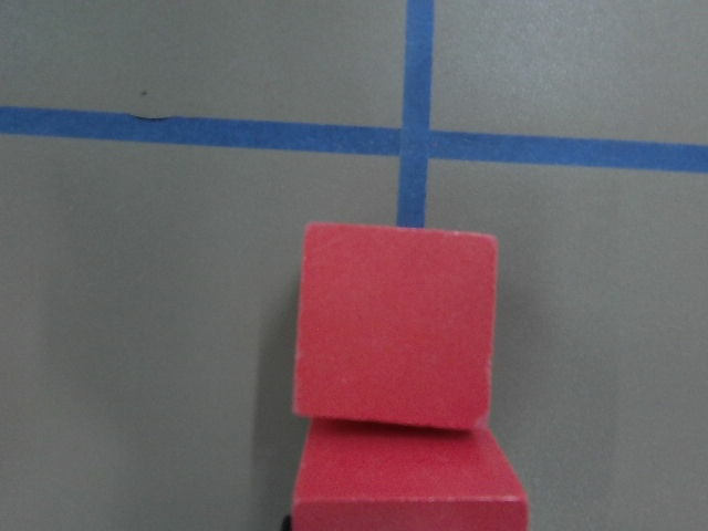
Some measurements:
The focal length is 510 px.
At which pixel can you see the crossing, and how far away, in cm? x=417, y=139, 18.2 centimetres
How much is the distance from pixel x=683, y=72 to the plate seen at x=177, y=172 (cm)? can't see any plate
